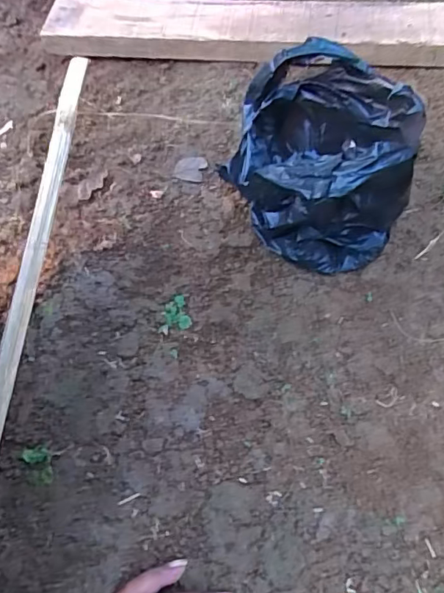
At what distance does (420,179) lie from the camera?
21.42 inches

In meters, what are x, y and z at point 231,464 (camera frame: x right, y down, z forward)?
(0.009, 0.140, 0.433)

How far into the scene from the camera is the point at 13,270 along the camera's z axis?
553mm

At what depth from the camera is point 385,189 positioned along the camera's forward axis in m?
0.433

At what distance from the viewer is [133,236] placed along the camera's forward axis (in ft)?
1.807

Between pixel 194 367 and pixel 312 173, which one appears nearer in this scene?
pixel 312 173

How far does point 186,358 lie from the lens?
0.478m

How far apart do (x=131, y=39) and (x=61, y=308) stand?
0.374 meters

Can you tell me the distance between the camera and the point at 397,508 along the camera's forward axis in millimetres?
405

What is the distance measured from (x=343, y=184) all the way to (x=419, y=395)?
0.208 metres

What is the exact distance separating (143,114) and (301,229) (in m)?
0.285

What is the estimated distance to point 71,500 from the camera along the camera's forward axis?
1.440 ft

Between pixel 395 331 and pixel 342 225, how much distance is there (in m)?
0.114

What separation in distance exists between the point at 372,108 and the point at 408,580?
0.399 m

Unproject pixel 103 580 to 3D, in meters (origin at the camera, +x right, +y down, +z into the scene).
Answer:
(-0.090, 0.218, 0.409)

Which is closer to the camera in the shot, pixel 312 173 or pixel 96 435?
pixel 312 173

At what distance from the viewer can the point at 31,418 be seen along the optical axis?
0.474m

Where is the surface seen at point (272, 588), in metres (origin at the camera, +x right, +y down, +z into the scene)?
(0.039, 0.217, 0.387)

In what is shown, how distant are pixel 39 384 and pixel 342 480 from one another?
0.286m

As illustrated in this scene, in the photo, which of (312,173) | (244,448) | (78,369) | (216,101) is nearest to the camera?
(312,173)

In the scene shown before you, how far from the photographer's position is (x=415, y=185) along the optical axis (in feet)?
1.773

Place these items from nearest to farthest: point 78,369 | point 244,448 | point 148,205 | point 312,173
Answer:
1. point 312,173
2. point 244,448
3. point 78,369
4. point 148,205
